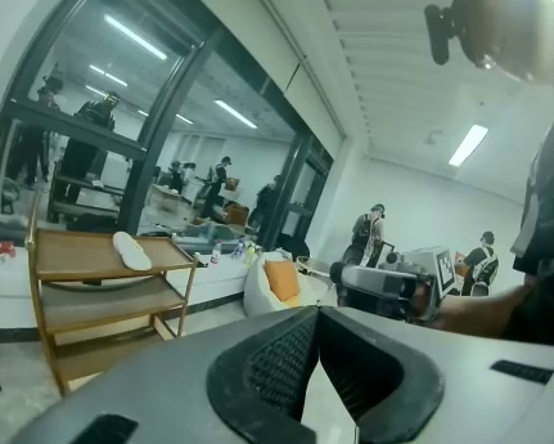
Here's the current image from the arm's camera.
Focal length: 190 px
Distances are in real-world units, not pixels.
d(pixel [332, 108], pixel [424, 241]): 2.77 m
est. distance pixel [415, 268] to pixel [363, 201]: 3.61 m
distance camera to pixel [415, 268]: 0.22 m
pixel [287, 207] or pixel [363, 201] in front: Pixel [287, 207]
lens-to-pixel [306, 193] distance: 3.12 m
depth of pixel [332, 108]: 2.36 m
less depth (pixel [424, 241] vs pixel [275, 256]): Pixel [275, 256]
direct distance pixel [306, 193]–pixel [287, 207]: 0.71 m
